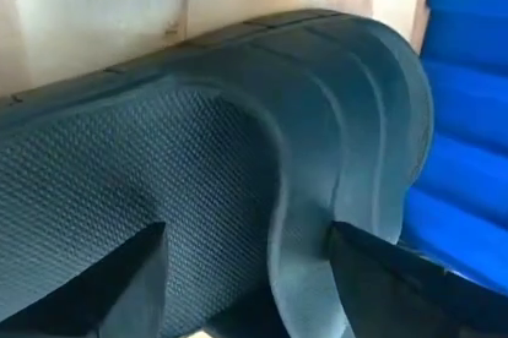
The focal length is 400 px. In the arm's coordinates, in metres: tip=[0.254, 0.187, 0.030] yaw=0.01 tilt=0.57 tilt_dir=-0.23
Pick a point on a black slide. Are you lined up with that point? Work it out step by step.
Black slide: at (243, 137)
Going straight down, the gripper lands at: (260, 237)
Gap right in the picture ~ 0.011 m (measured in the arm's xy plane; from this camera angle, the point appears left of the landing spot)
Gap up in the picture ~ 0.018 m
Picture right, in the arm's axes = (cos(yaw), sin(yaw)) = (cos(0.01), sin(0.01)) = (1.000, 0.010)
Picture up, in the arm's axes = (-sin(yaw), cos(yaw)) = (-0.010, 1.000)
Move = gap right * picture right + gap up * picture up = 0.011 * (1.000, 0.010) + 0.018 * (-0.010, 1.000) = (0.011, 0.018) m
New position = tip + move = (0.254, 0.187) + (0.011, 0.018) = (0.265, 0.205) m
Distance to move = sqrt(0.011**2 + 0.018**2) = 0.021 m
Lined up (within 0.02 m)? 0.021 >= 0.02, so no
